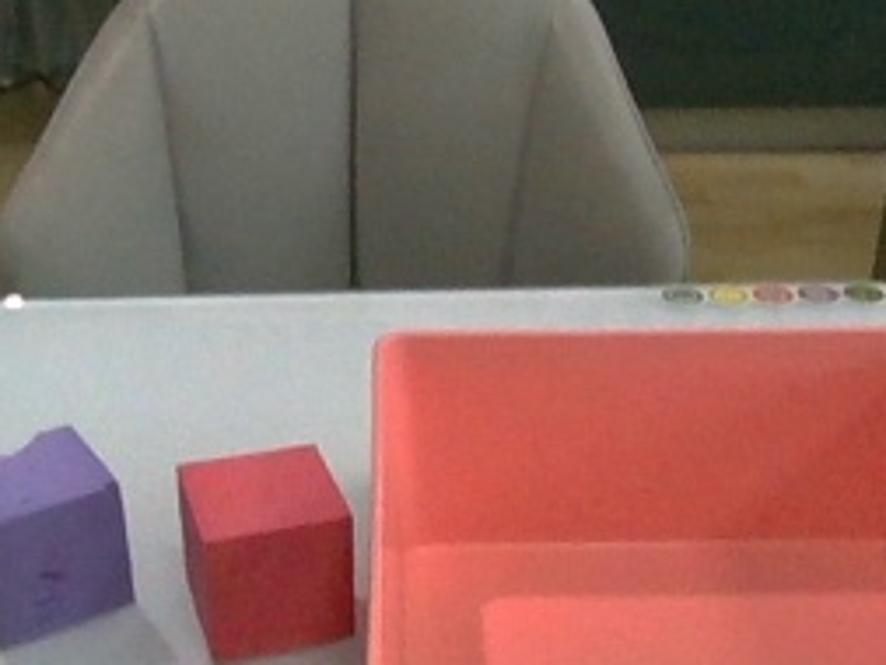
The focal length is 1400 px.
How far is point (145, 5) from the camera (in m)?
1.01
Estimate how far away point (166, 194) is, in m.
1.04
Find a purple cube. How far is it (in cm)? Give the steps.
Position in the image: (36, 516)
Opposite edges: (16, 454), (67, 625)
Size in pixels = √((67 - 16)² + (625 - 454)²) = 178 px
True size ≈ 7.4 cm
Depth = focal length × true size / size in pixels = 1400 × 7.4 / 178 = 58.2 cm
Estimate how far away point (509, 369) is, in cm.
58.5
